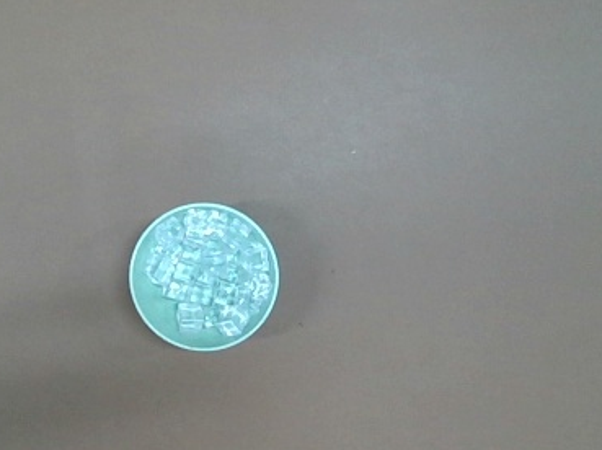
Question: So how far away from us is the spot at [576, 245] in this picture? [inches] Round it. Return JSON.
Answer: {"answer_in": 25}

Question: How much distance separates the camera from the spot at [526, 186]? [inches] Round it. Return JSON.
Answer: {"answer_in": 25}

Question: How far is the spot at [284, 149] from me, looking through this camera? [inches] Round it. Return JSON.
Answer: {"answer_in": 24}

